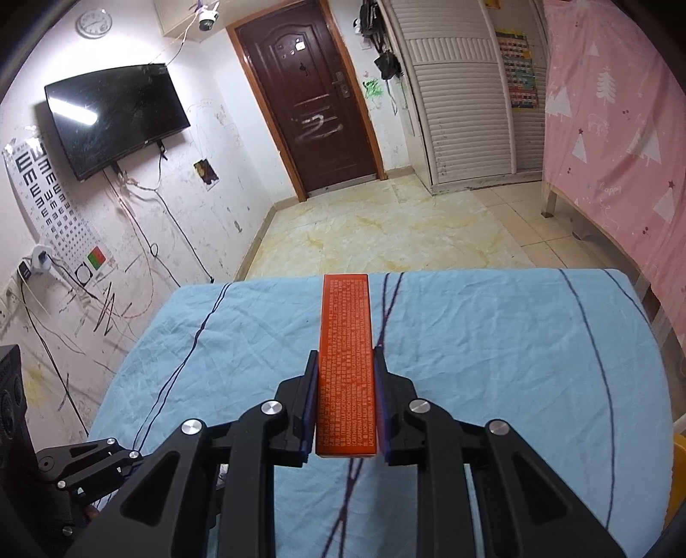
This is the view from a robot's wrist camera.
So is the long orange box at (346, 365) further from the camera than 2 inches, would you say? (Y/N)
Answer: Y
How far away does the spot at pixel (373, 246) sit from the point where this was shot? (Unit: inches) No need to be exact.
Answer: About 64 inches.
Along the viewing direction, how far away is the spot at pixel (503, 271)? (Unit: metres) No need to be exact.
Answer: 0.20 metres.
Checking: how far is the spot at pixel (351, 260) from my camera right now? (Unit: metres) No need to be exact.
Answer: About 1.59 metres from the camera.
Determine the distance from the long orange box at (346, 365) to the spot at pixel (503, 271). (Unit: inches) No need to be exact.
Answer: Roughly 7 inches.
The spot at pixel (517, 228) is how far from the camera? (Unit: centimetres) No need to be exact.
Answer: Estimated at 134 centimetres.
